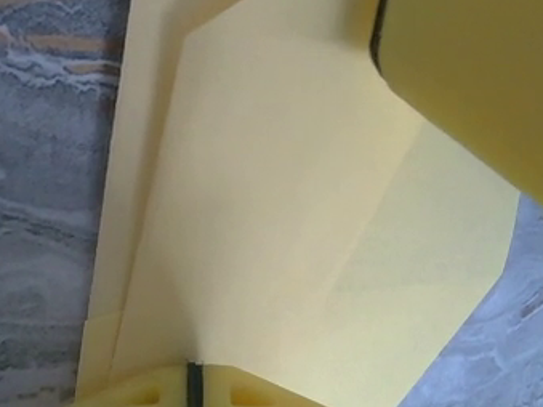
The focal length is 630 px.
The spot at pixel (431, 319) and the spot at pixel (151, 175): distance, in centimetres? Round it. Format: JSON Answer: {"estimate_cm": 7}
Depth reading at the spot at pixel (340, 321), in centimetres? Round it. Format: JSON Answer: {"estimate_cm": 11}
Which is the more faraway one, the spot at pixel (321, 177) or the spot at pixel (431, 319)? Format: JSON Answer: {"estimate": "spot at pixel (431, 319)"}
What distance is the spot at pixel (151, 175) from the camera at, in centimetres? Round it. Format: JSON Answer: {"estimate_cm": 8}
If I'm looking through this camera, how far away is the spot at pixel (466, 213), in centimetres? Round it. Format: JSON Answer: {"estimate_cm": 13}
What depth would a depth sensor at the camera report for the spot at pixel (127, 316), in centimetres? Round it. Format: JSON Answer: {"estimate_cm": 9}
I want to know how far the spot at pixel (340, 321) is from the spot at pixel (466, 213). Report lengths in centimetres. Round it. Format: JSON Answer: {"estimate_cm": 3}
